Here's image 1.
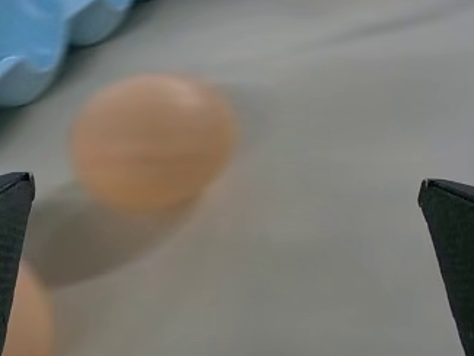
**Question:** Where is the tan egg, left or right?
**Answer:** left

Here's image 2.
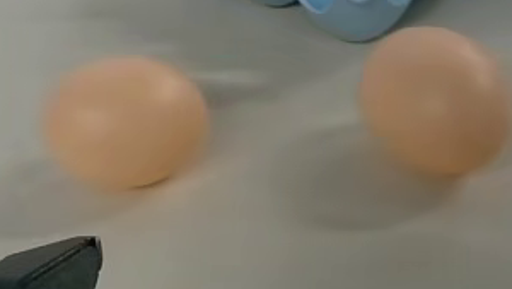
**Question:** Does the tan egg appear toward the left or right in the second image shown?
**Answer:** right

